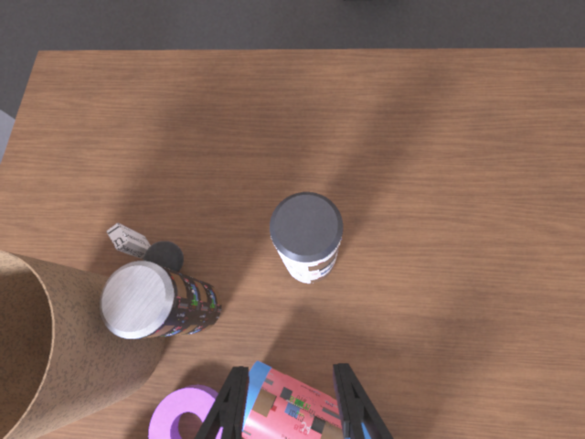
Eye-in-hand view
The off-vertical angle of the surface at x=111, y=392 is 2°.
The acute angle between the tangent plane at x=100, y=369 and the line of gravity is 1°.
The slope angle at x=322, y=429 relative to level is 19°.
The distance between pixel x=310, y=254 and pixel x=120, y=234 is 8.1 inches.
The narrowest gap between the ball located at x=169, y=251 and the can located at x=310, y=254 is 4.2 inches.
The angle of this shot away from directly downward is 17°.
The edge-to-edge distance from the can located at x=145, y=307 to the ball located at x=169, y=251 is 0.5 inches.
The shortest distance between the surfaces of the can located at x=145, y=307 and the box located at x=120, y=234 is 2.1 inches.
